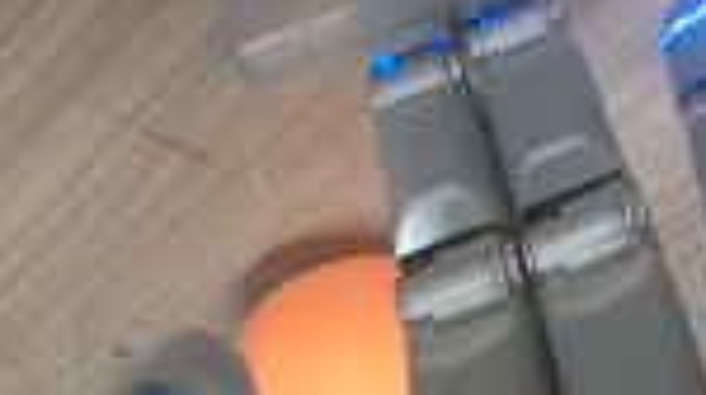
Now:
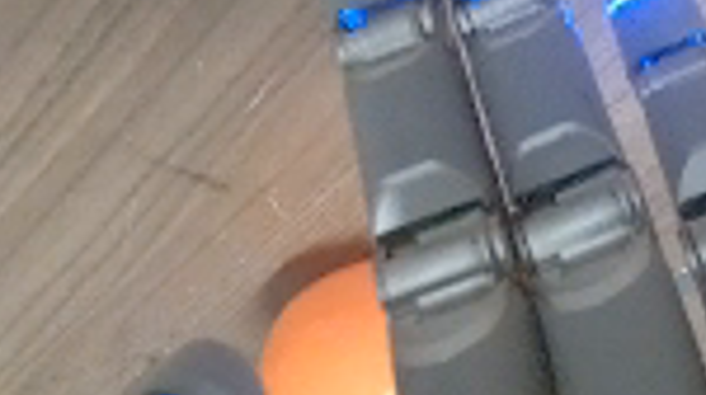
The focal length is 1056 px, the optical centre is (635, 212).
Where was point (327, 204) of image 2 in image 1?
[318, 187]
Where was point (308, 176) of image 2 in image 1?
[296, 152]
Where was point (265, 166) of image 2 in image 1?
[249, 137]
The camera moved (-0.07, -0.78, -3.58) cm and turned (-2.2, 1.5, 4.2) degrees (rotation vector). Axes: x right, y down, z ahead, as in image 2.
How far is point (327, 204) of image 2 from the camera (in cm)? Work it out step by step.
In image 1: (318, 187)
Lens distortion: small
Corrected for the turn = (318, 187) rotated by (2.2, -1.5, -4.2) degrees = (285, 171)
Disparity in x = 285 - 327 = -42 px
Pixels from centre = 285 - 635 = -350 px
Depth = (focal length * move right - pixels from centre * move ahead) / disparity = (1056 * (-0.07) - (-350) * (-3.58)) / (-42) = (-73.92 - 1253) / (-42) = -1326.92 / (-42) = 31.6 cm
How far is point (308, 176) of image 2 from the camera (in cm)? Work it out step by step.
In image 1: (296, 152)
Lens distortion: small
Corrected for the turn = (296, 152) rotated by (2.2, -1.5, -4.2) degrees = (259, 137)
Disparity in x = 259 - 308 = -49 px
Pixels from centre = 259 - 635 = -376 px
Depth = (focal length * move right - pixels from centre * move ahead) / disparity = (1056 * (-0.07) - (-376) * (-3.58)) / (-49) = (-73.92 - 1346.08) / (-49) = -1420 / (-49) = 29.0 cm
